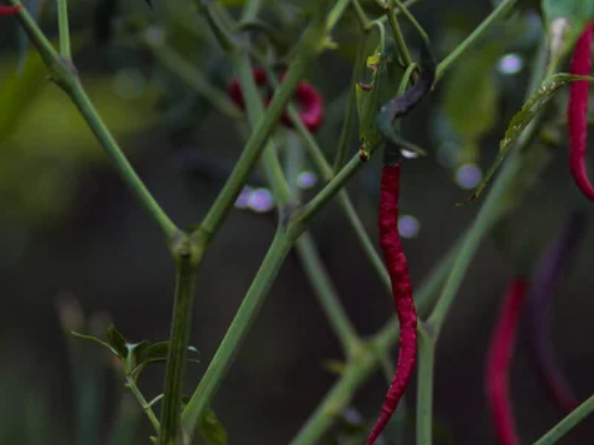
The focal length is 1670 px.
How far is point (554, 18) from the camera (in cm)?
52.2
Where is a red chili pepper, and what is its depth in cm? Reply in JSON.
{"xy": [398, 294], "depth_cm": 62.2}
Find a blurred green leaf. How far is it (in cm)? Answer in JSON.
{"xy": [524, 122], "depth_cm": 58.8}
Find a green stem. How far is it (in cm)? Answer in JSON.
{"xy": [257, 297], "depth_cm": 62.0}
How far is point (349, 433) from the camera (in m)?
0.82
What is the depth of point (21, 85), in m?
0.78
